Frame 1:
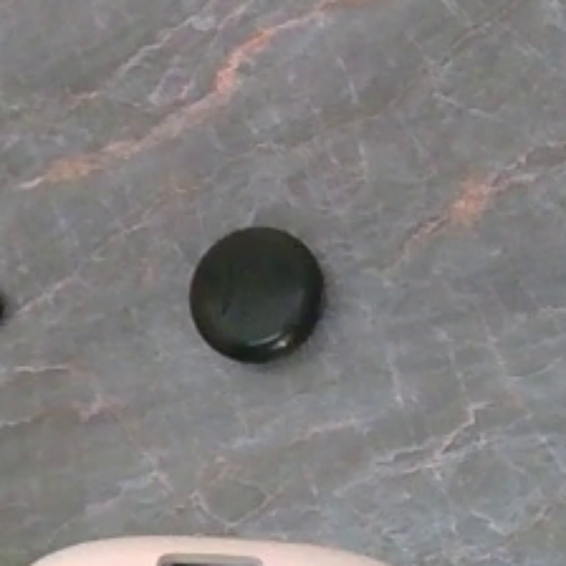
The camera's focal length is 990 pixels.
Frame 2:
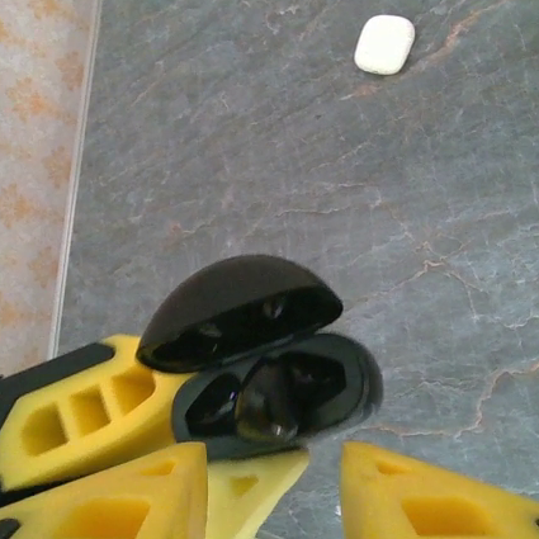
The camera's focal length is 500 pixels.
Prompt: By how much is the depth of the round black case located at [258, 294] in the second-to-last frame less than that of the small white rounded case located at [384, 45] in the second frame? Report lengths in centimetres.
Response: 5.5 cm.

